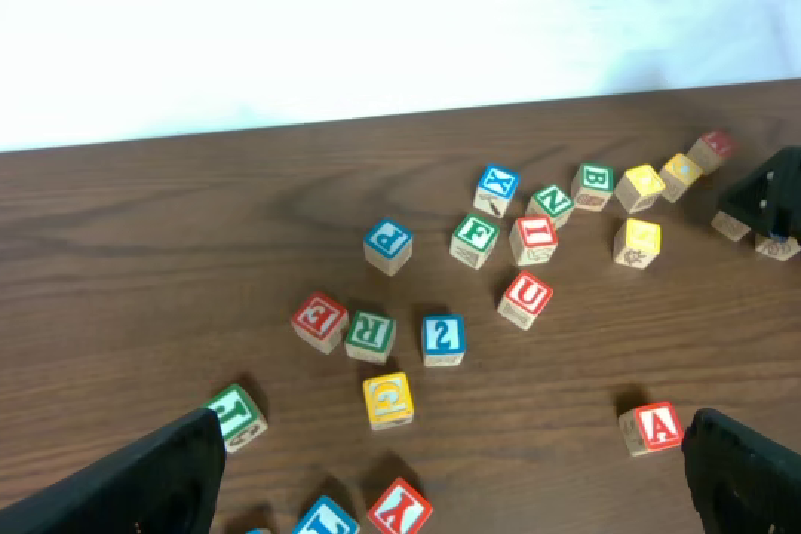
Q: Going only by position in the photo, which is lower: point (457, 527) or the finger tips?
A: In the photo, point (457, 527) appears lower than the finger tips.
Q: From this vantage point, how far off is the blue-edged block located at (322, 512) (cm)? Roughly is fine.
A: Close to 29 centimetres.
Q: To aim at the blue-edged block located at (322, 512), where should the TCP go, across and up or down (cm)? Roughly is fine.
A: It needs 8 centimetres left and 19 centimetres down.
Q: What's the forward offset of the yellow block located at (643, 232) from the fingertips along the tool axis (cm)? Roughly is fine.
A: 32 centimetres.
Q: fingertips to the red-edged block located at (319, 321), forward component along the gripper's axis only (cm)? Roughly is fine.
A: About 23 centimetres, forward only.
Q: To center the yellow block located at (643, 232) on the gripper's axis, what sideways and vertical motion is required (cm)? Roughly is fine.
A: You'd move 17 centimetres right and 8 centimetres down.
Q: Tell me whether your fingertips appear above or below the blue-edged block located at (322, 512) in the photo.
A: The fingertips appear above the blue-edged block located at (322, 512) in the photo.
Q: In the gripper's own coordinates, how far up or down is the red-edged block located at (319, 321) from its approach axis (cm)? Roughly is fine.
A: Move the gripper 12 centimetres down.
